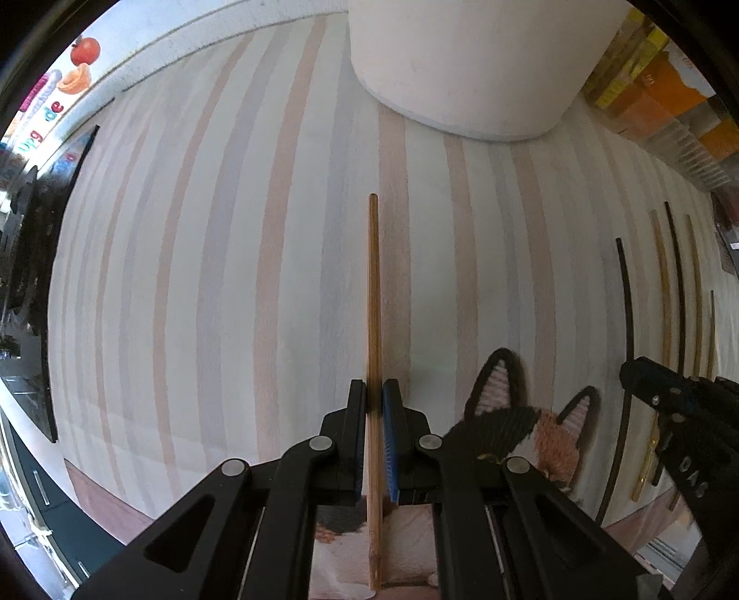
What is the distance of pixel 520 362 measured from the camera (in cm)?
14.5

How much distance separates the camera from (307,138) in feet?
0.511

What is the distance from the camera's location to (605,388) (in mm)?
144

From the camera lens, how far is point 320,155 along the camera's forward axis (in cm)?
15.4

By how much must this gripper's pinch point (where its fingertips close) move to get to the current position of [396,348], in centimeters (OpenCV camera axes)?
(0.8, -1.8, 1.5)

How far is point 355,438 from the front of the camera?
81 mm

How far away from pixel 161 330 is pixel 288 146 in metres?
0.150

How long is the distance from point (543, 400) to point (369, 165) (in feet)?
0.574

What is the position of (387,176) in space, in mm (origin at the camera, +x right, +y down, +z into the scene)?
(4, -81, 152)

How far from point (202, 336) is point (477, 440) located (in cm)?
17.5

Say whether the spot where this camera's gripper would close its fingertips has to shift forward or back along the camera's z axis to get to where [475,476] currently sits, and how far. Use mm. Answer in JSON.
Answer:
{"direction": "back", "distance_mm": 70}

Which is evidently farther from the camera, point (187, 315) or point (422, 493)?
point (187, 315)

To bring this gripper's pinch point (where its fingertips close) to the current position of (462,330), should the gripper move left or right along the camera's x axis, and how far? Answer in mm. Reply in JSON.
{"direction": "right", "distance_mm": 44}

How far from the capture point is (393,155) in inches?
6.05

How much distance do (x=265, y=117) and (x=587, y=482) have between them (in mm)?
360

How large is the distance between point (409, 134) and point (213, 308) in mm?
166

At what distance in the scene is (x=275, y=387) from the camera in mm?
144

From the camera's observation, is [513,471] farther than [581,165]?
No

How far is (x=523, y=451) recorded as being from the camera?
142 millimetres

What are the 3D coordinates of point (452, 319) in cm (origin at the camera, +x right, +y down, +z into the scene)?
(3.8, 0.2, 14.6)

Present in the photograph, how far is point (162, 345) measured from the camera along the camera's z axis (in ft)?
0.492

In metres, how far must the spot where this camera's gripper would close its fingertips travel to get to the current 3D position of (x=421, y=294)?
0.054

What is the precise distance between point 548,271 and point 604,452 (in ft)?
0.476

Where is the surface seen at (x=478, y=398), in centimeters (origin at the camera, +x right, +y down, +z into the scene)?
(5.4, 4.6, 14.5)

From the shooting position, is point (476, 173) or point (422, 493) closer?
point (422, 493)
